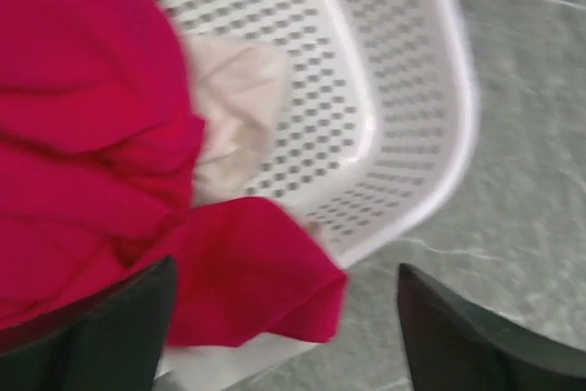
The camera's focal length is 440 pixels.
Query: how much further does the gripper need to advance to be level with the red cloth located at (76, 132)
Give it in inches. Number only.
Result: 2.5
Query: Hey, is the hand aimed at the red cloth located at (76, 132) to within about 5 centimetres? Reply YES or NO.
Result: NO
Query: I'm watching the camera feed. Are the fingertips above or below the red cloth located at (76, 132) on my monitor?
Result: below
